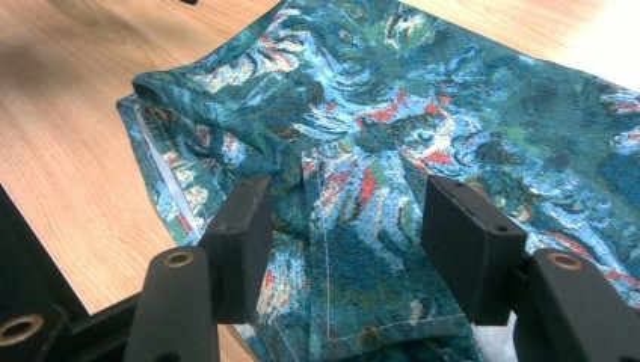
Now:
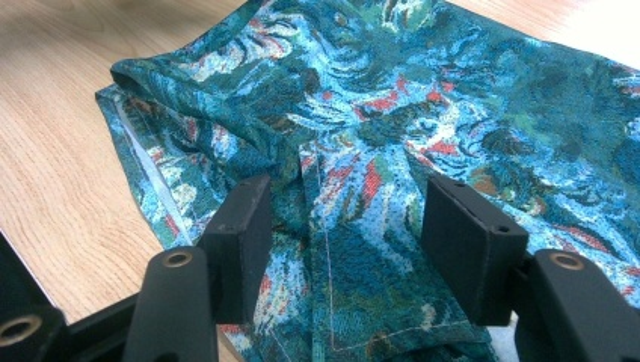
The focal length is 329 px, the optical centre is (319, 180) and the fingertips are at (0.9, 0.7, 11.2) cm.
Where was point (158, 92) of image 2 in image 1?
[174, 102]
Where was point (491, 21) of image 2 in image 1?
[486, 40]
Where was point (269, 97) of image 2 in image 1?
[276, 108]
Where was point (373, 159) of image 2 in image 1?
[370, 164]
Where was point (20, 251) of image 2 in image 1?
[47, 244]
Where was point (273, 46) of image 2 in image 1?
[282, 60]
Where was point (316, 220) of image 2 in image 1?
[316, 222]
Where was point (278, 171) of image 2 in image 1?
[282, 176]
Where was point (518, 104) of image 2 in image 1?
[511, 118]
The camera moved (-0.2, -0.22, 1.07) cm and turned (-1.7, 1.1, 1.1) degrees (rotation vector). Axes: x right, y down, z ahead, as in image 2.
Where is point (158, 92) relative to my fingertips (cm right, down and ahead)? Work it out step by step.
In image 1: (174, 102)
Lens distortion: small
With the camera's turn undone = (174, 102) rotated by (1.7, -1.1, -1.1) degrees = (164, 94)
Disparity in x = 164 - 158 = 6 px, too small to triangulate
Depth ~ 14.6 cm
Right of the camera = (x - centre x) * depth / focal length = (158 - 319) * 14.6 / 329 = -7.1 cm
Down from the camera = (y - centre y) * depth / focal length = (92 - 180) * 14.6 / 329 = -3.9 cm
From the fingertips = (right, down, depth) - fingertips = (-7.1, -3.9, 14.6) - (0.9, 0.7, 11.2) = (-8.0, -4.6, 3.4) cm
Between the fingers? no
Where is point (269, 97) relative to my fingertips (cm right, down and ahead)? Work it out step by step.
In image 1: (276, 108)
Lens distortion: small
With the camera's turn undone = (276, 108) rotated by (1.7, -1.1, -1.1) degrees = (268, 98)
Disparity in x = 268 - 269 = -1 px, too small to triangulate
Depth ~ 16.6 cm
Right of the camera = (x - centre x) * depth / focal length = (269 - 319) * 16.6 / 329 = -2.5 cm
Down from the camera = (y - centre y) * depth / focal length = (97 - 180) * 16.6 / 329 = -4.2 cm
From the fingertips = (right, down, depth) - fingertips = (-2.5, -4.2, 16.6) - (0.9, 0.7, 11.2) = (-3.4, -4.9, 5.4) cm
Between the fingers? no
